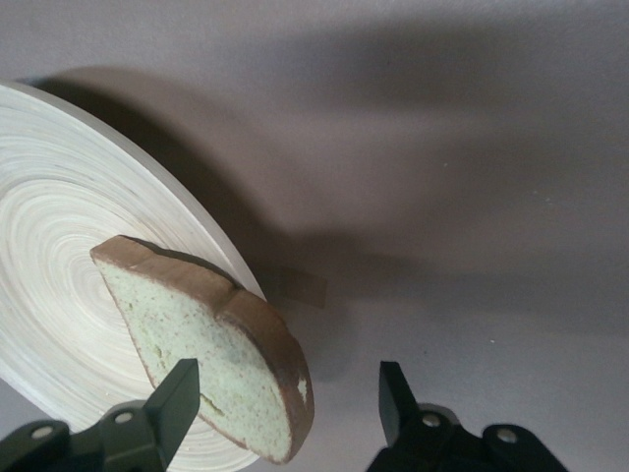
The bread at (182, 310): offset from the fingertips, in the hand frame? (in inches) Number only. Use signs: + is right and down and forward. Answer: -2, -1, +1
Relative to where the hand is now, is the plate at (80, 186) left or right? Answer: left
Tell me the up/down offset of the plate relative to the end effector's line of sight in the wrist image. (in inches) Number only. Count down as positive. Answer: -3
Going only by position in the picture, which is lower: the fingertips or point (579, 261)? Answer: the fingertips
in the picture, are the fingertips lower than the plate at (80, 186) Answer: yes
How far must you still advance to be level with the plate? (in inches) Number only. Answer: 3
